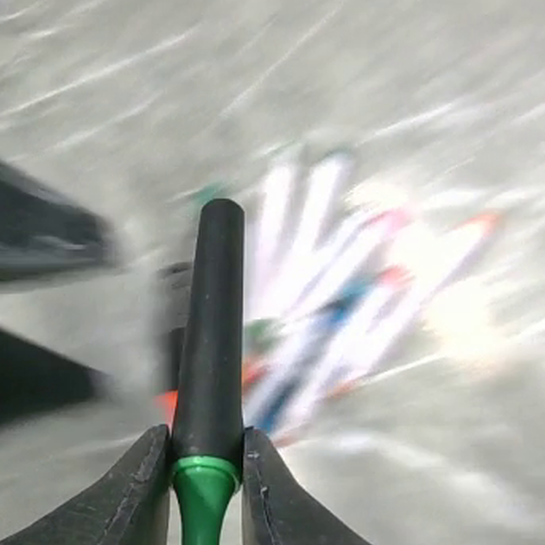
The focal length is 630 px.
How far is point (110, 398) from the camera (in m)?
0.376
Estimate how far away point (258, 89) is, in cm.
35.8
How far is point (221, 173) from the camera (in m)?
0.362
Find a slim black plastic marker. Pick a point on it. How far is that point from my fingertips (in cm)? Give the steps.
Where the fingertips would meet: pixel (205, 444), depth ≈ 14.9 cm
Slim black plastic marker: pixel (207, 440), depth ≈ 13.0 cm
Ahead = object depth − fingertip depth = 13.0 − 14.9 = -1.9 cm
Right of the fingertips ≈ 0.1 cm
Down from the fingertips ≈ -0.3 cm
Distance = √(ahead² + right² + down²) = √((-1.9)² + 0.1² + (-0.3)²) = 1.9 cm
